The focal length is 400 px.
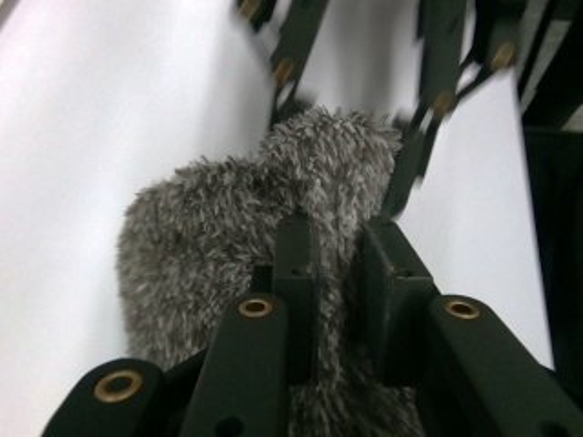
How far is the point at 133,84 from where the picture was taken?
21.3 cm

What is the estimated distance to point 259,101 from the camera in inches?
8.26

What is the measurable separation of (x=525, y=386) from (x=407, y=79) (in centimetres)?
19.3

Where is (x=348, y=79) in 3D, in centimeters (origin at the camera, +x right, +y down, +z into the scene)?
(3.1, -7.6, 21.4)

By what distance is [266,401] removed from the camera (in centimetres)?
5.0

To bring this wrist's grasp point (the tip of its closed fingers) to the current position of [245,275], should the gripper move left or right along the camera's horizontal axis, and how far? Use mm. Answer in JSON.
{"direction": "left", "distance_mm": 23}

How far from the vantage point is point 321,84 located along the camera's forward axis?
21.3 centimetres

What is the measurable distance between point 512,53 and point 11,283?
0.221 m

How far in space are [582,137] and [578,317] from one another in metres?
0.195

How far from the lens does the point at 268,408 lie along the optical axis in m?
0.049

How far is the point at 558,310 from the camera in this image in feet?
0.841

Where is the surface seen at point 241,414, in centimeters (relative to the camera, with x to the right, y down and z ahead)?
(-0.6, 2.4, 4.8)

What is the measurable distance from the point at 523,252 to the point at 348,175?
0.135 m

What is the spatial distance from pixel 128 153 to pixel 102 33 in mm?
78

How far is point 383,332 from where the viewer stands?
0.076m

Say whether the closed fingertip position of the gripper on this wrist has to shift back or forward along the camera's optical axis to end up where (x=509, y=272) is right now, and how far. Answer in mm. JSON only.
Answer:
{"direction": "forward", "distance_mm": 69}

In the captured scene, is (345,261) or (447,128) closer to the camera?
(345,261)

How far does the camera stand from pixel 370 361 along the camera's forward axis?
0.276 ft

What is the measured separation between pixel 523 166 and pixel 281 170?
0.517 ft

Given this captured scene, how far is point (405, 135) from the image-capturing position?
0.136 m

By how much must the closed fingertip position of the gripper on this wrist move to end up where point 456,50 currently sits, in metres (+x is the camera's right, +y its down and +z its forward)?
(0.040, -0.060, 0.008)

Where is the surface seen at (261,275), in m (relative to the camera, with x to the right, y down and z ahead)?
(-0.007, 0.012, 0.086)

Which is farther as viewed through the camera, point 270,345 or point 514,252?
point 514,252

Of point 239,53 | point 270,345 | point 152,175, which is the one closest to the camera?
point 270,345

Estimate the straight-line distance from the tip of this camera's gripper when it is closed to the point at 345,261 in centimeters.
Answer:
2.2

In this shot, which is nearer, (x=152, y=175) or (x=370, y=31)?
(x=152, y=175)

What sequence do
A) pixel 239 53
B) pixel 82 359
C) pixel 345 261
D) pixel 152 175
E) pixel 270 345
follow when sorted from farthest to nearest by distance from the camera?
pixel 239 53
pixel 152 175
pixel 82 359
pixel 345 261
pixel 270 345
